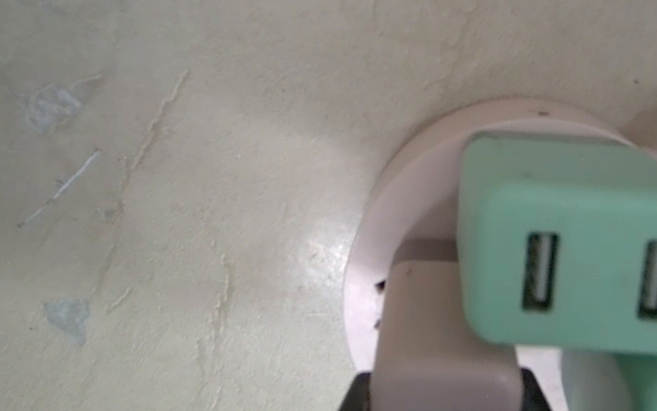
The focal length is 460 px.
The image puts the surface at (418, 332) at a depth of 0.083 m.
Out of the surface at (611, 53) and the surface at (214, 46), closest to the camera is the surface at (611, 53).
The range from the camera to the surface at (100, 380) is 0.198 m.
